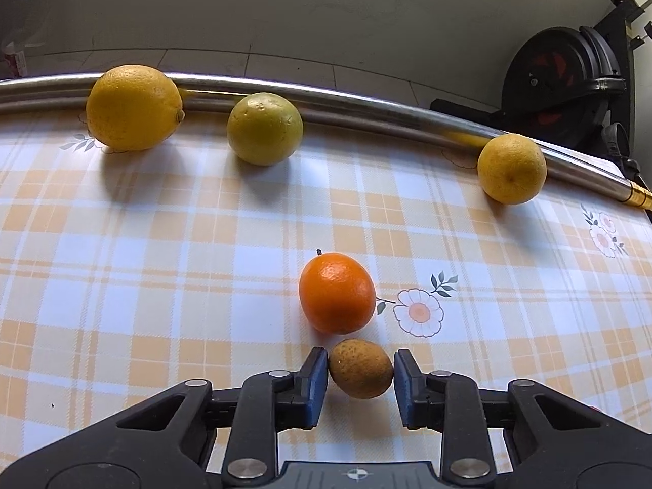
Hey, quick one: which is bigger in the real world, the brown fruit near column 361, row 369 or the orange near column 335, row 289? orange
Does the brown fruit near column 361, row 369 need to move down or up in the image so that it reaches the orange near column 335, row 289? up
